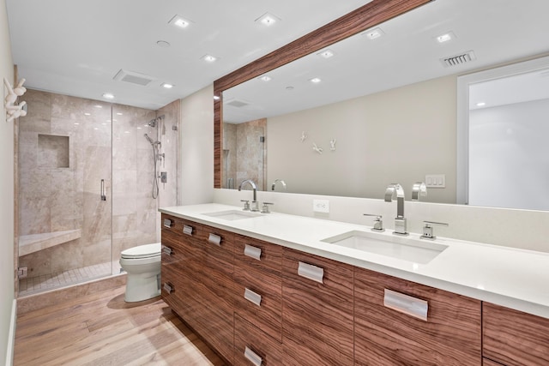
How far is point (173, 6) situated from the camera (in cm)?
162

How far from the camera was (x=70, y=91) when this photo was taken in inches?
124

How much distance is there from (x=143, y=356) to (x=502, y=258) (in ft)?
7.03

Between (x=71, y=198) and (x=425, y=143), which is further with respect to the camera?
(x=71, y=198)

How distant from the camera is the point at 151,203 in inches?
156

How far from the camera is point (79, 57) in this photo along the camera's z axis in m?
2.30

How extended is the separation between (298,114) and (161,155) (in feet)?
8.35

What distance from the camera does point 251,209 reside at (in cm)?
234

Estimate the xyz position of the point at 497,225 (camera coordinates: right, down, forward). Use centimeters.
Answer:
(99, 19, 118)

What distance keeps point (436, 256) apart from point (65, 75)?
3.48m

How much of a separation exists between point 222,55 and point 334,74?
3.33ft

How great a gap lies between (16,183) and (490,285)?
3509mm

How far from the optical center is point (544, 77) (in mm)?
1092

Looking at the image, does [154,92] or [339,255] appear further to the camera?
[154,92]

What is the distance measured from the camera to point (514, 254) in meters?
1.06

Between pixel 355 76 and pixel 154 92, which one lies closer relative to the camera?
pixel 355 76

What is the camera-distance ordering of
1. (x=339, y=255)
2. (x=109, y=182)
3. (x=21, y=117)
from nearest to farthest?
(x=339, y=255) < (x=21, y=117) < (x=109, y=182)

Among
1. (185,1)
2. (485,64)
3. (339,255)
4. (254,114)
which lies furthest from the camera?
(254,114)

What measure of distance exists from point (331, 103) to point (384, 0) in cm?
63

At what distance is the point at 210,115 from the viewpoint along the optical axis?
9.75ft

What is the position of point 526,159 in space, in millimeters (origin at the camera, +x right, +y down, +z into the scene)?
(1045, -96, 1107)

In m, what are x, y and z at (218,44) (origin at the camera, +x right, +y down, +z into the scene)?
(-0.44, -1.08, 2.08)

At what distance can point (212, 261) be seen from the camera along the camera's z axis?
175cm
